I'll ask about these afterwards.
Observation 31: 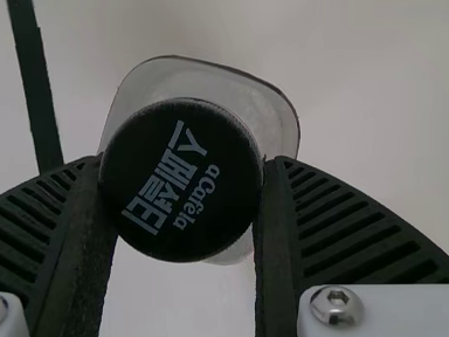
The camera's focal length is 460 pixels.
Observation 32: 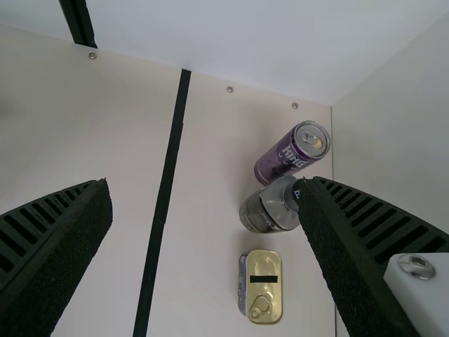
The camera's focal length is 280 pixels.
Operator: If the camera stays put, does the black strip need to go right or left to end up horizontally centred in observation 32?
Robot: right
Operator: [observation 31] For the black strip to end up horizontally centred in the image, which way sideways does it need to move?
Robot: right
